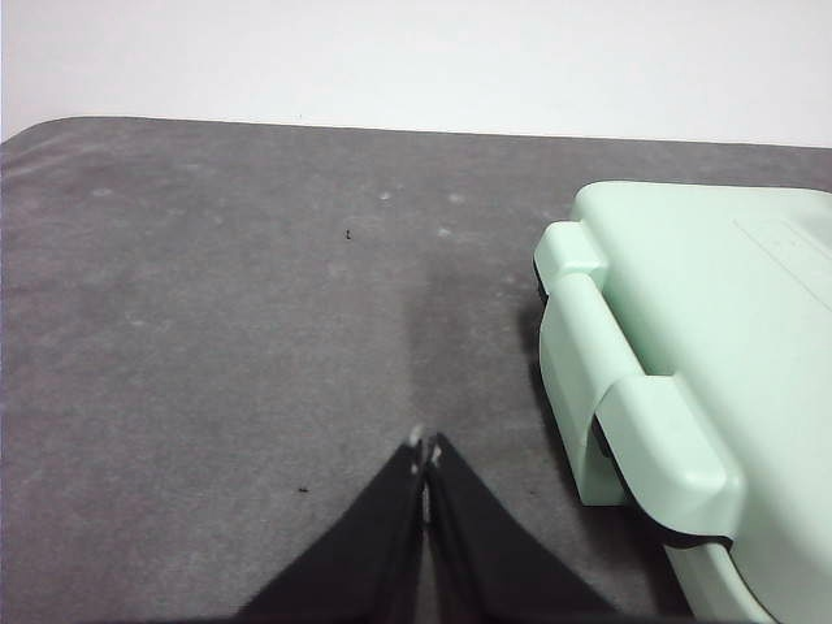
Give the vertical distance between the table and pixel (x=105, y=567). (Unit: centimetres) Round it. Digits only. 0
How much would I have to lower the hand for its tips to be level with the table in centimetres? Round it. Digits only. 11
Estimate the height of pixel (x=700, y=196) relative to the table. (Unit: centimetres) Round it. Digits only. 9
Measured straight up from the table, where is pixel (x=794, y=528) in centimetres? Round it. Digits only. 8
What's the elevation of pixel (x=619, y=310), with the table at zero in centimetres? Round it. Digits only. 7
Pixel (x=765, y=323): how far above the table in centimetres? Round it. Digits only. 9
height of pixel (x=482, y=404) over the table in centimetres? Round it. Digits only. 0
